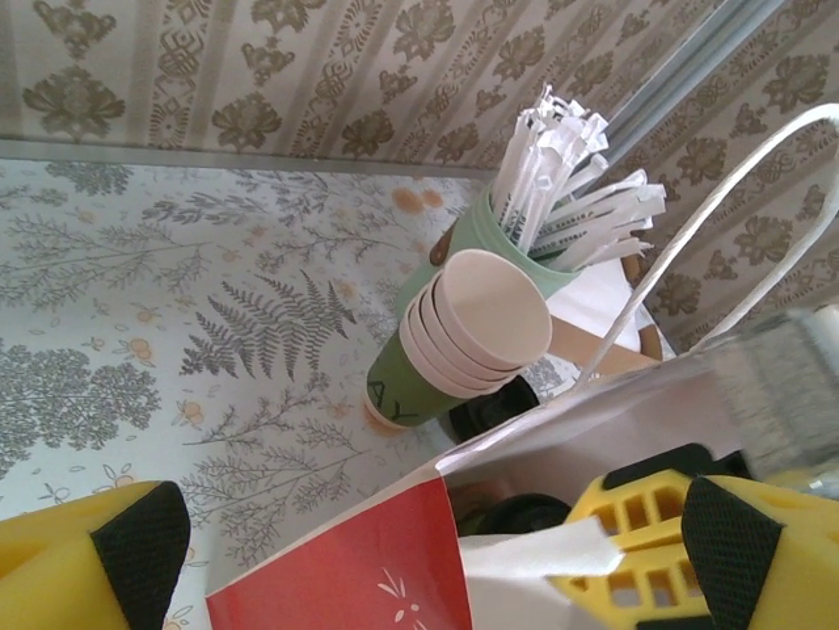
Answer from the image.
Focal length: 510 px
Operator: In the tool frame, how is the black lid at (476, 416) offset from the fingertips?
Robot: 4.3cm right / 20.6cm down / 29.9cm forward
